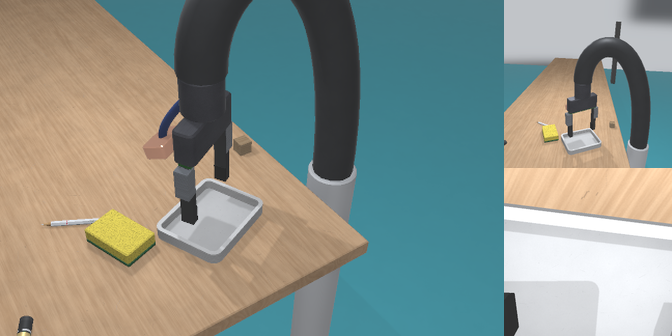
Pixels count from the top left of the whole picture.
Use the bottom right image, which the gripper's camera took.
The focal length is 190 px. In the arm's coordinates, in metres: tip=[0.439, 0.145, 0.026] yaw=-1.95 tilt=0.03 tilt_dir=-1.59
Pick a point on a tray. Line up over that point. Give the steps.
Tray: pixel (593, 292)
Spot straight below the gripper: (602, 282)
Offset right in the picture ≈ -0.006 m
Offset up in the picture ≈ -0.008 m
Picture right, in the arm's axes = (cos(yaw), sin(yaw)) = (cos(-1.95), sin(-1.95)) = (-0.370, -0.929)
Picture up, in the arm's axes = (-sin(yaw), cos(yaw)) = (0.929, -0.370)
Move = offset right × picture right + offset up × picture up = -0.006 × (-0.370, -0.929) + (-0.008) × (0.929, -0.370) = (-0.005, 0.009) m
Target = tip + move = (0.439, 0.145) + (-0.005, 0.009) = (0.434, 0.154) m
Distance to move = √((-0.005)² + 0.009²) = 0.010 m
Already lined up (within 0.02 m)? 0.010 < 0.02, so yes
